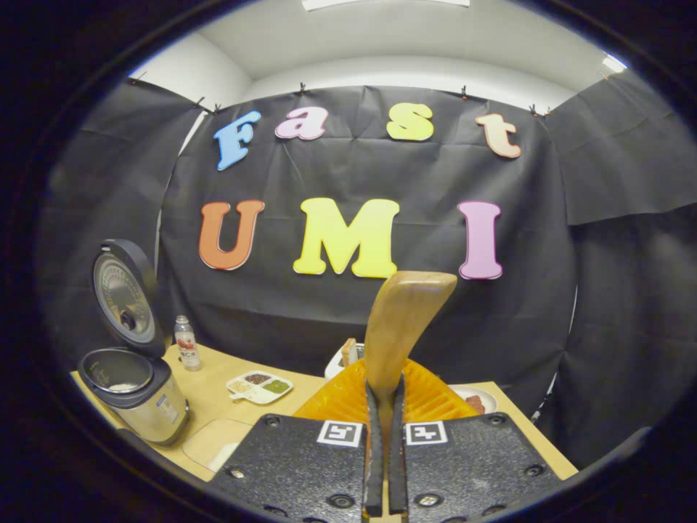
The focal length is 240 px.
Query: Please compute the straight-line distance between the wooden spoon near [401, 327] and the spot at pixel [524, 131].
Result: 48.1 inches
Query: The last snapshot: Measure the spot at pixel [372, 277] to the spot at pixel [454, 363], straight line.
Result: 17.8 inches
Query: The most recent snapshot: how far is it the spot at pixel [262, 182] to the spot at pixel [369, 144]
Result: 17.8 inches
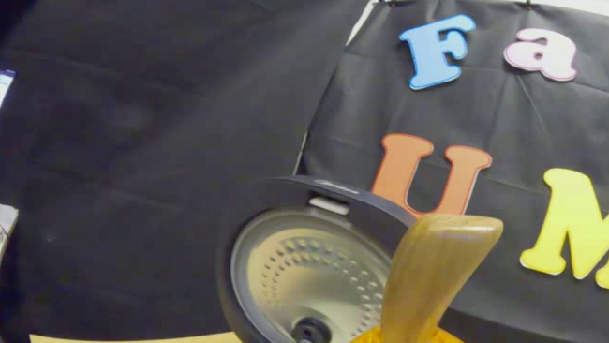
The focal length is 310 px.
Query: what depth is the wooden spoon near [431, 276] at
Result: 3.3 inches
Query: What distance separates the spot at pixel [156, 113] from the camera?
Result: 33.0 inches
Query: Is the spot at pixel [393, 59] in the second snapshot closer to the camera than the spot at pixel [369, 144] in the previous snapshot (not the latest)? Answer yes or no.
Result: no
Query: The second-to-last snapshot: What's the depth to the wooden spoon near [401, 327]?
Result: 3.6 inches
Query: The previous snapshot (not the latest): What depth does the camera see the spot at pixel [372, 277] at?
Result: 29.5 inches
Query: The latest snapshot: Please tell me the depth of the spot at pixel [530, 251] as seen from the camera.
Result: 20.4 inches
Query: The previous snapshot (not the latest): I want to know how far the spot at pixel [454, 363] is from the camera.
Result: 26.7 inches
